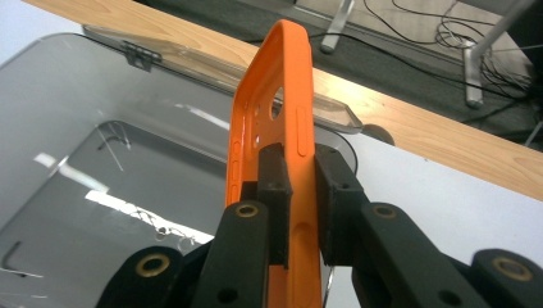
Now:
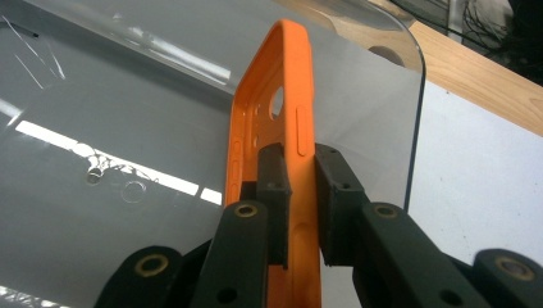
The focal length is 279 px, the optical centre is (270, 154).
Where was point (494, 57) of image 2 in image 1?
[521, 106]
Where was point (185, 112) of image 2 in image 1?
[219, 188]
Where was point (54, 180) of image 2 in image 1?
[136, 237]
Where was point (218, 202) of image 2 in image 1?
hidden
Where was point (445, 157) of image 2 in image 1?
[424, 214]
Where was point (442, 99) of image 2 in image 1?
[420, 165]
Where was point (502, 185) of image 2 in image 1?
[481, 237]
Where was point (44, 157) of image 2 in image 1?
[131, 222]
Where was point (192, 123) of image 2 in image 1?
[224, 196]
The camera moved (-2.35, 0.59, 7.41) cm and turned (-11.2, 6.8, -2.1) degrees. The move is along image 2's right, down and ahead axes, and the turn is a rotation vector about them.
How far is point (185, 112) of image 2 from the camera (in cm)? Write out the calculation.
Match in image 1: (219, 188)
Lens distortion: small
With the camera's turn undone = (219, 188) rotated by (11.2, -6.8, 2.1) degrees = (184, 131)
Shift in y = 131 - 112 = 19 px
Pixels from centre = 131 - 154 = -23 px
Depth = (focal length · move down - pixels from centre · move ahead) / shift = (279 · 0.59 - (-23) · 7.41) / 19 = (164.61 - (-170.43)) / 19 = 335.04 / 19 = 17.6 cm
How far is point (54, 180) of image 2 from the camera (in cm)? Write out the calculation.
Match in image 1: (136, 237)
Lens distortion: small
With the camera's turn undone = (136, 237) rotated by (11.2, -6.8, 2.1) degrees = (97, 178)
Shift in x = 97 - 54 = 43 px
Pixels from centre = 97 - 270 = -173 px
Depth = (focal length · move right - pixels from centre · move ahead) / shift = (279 · (-2.35) - (-173) · 7.41) / 43 = (-655.65 - (-1281.93)) / 43 = 626.28 / 43 = 14.6 cm
